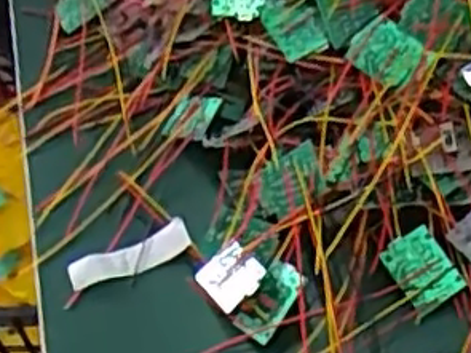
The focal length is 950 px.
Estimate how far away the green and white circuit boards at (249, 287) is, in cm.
43.6
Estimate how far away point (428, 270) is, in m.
0.431
